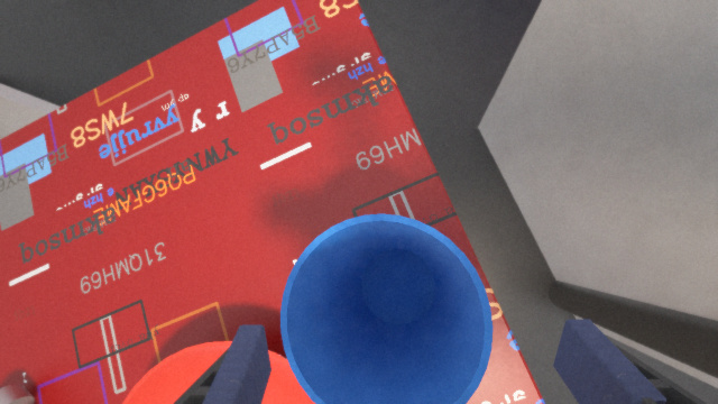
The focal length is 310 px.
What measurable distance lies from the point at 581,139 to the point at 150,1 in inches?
67.96

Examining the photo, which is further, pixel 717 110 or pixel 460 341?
pixel 717 110

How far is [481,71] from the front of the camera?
1.053m

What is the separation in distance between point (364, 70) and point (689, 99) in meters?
0.364

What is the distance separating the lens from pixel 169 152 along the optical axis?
0.296m

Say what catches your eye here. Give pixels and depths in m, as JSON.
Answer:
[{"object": "cup", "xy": [386, 315], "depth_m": 0.235}]

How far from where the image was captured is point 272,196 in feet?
0.885

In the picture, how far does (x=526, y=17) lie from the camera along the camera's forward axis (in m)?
1.049

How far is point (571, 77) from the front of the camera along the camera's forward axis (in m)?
0.505

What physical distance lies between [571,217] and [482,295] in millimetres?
705

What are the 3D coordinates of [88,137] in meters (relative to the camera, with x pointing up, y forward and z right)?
(0.066, 0.317, -0.276)

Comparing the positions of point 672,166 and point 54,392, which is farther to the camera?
point 672,166

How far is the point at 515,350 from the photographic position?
0.219m

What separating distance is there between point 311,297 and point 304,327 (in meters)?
0.015

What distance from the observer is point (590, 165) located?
1.804ft

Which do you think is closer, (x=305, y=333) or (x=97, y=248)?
(x=305, y=333)

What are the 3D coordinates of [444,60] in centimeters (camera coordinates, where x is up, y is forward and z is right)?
(49.4, 108.2, 29.9)

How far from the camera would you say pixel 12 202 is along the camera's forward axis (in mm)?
323
